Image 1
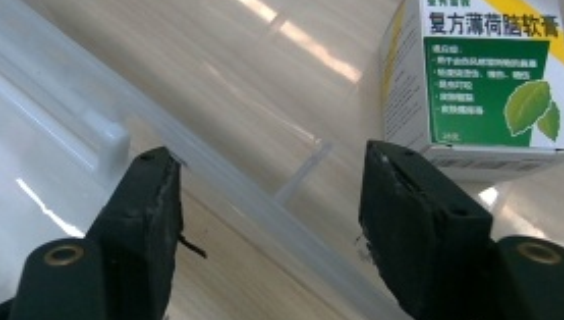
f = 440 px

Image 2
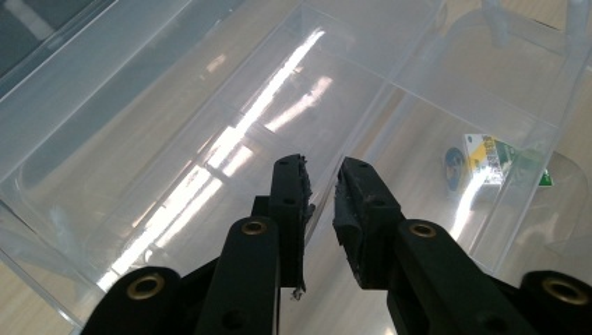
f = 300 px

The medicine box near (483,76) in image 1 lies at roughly 15 cm from the camera.
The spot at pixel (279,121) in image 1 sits 19 cm from the camera.
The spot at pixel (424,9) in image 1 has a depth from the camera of 15 cm.
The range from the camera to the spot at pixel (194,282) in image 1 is 17 cm.
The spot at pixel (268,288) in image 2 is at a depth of 5 cm.
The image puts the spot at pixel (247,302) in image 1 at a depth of 17 cm.
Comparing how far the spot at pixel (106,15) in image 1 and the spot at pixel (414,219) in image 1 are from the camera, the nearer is the spot at pixel (414,219) in image 1.
